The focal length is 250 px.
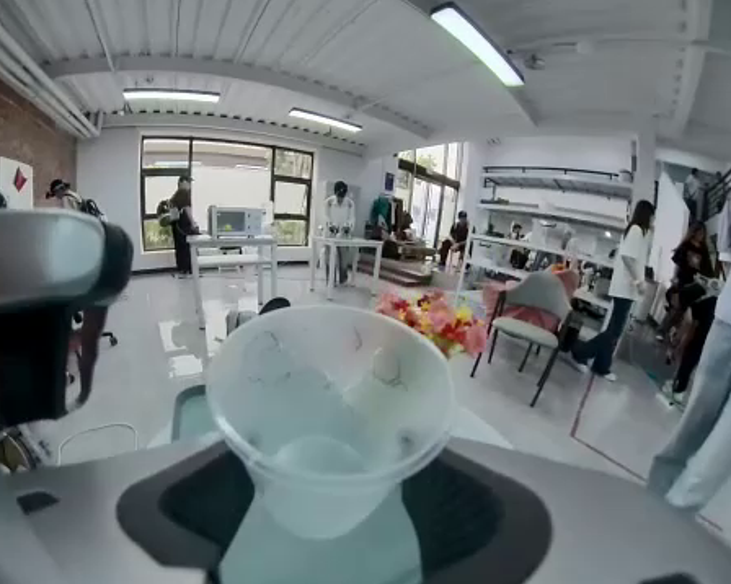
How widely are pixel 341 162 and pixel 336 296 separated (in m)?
3.726

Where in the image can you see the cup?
(325, 418)

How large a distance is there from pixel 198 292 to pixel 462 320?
2207mm

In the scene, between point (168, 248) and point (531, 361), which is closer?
point (531, 361)

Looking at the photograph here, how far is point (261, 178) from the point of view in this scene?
15.599 feet

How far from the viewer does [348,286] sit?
13.094 feet

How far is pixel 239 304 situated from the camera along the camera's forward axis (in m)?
2.669

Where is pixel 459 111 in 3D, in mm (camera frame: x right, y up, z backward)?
(1518, 2780, -3356)

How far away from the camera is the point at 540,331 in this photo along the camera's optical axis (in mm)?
1538

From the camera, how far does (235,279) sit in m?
3.666

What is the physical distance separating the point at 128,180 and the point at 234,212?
357.6cm

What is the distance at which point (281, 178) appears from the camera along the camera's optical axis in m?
5.006

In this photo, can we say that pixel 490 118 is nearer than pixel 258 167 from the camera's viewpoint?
Yes

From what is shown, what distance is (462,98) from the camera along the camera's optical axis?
2945 millimetres

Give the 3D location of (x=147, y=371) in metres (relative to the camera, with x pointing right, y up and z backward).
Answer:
(-1.499, -0.537, -1.253)

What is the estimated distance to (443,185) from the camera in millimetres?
6710

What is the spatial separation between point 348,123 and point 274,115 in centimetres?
154.3

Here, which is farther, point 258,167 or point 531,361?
point 258,167
